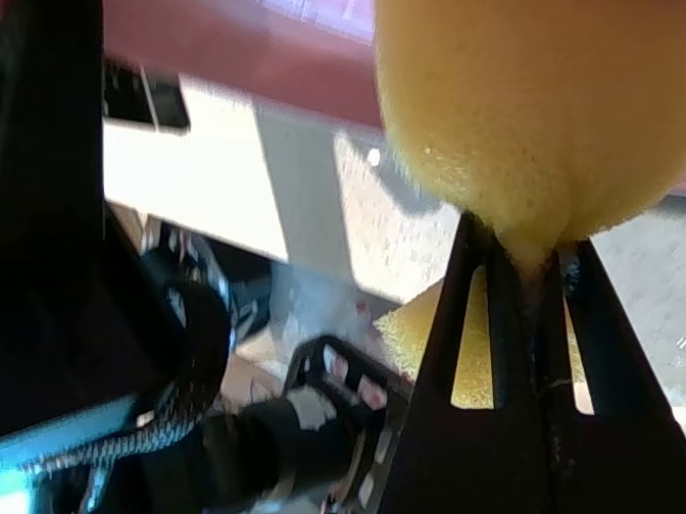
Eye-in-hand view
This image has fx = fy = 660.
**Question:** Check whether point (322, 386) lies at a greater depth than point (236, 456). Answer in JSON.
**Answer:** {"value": true}

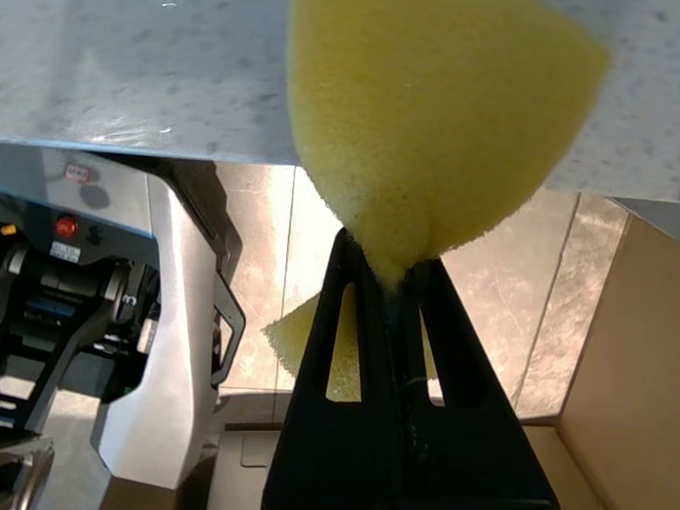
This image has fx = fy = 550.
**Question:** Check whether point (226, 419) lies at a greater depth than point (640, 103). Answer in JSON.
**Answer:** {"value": true}

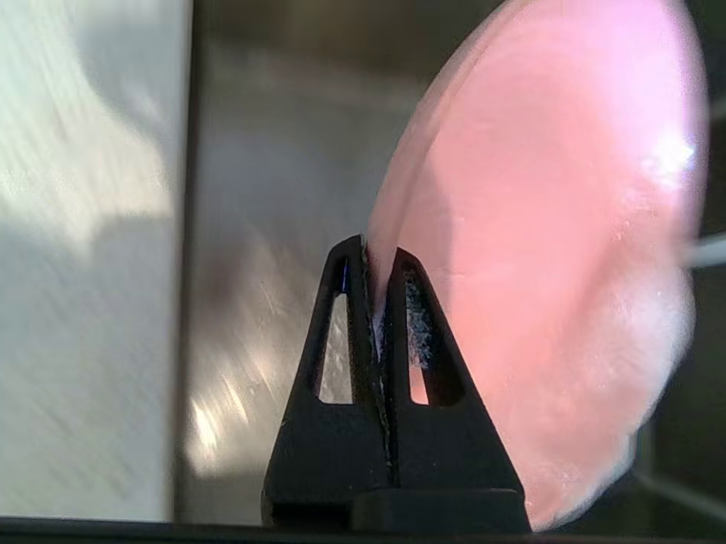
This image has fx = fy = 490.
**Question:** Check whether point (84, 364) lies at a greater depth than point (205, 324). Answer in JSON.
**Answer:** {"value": false}

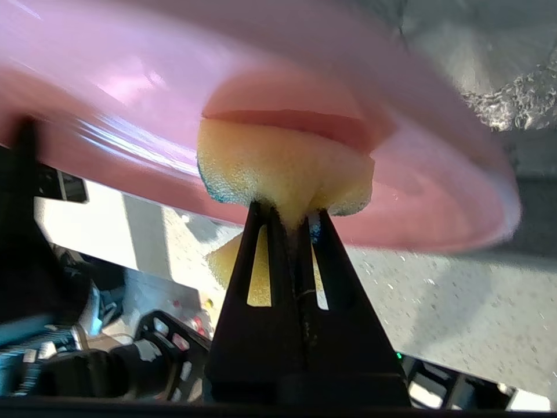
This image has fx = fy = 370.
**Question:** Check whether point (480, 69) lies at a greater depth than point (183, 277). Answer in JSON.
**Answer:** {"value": false}

